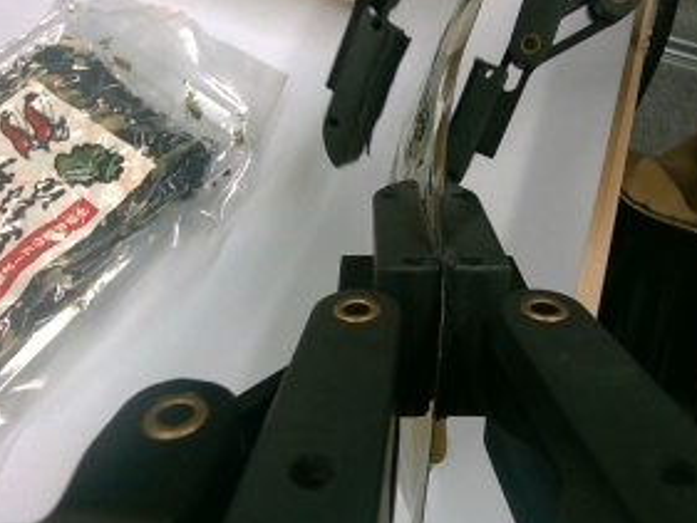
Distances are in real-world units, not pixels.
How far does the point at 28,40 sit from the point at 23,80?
0.104 feet

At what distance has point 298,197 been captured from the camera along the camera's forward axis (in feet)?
0.93

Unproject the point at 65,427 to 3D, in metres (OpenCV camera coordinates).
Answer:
(-0.121, 0.071, 0.240)

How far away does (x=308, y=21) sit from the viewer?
0.34 meters

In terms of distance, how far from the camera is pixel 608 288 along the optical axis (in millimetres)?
298

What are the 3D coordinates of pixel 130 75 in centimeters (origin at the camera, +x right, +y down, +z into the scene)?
(-12.0, -10.3, 30.5)

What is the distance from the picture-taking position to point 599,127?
0.975 feet

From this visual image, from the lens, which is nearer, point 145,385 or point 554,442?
point 554,442

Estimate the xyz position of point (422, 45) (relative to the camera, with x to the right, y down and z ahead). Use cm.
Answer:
(4.6, -13.3, 32.6)

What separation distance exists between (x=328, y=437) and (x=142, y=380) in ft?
0.70

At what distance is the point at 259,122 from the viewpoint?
276mm

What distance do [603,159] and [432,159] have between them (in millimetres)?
217

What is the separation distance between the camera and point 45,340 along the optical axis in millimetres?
244

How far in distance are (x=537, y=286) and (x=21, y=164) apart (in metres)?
0.26

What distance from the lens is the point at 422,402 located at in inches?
3.61

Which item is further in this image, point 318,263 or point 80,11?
point 80,11

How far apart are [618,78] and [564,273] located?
140mm

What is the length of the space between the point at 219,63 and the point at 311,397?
0.886ft

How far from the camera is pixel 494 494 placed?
0.22 meters

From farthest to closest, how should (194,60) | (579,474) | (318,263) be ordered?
(194,60) > (318,263) > (579,474)

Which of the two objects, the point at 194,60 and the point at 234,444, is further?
the point at 194,60

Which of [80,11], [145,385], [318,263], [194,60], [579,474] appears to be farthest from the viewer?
[80,11]

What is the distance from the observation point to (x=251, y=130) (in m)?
0.28
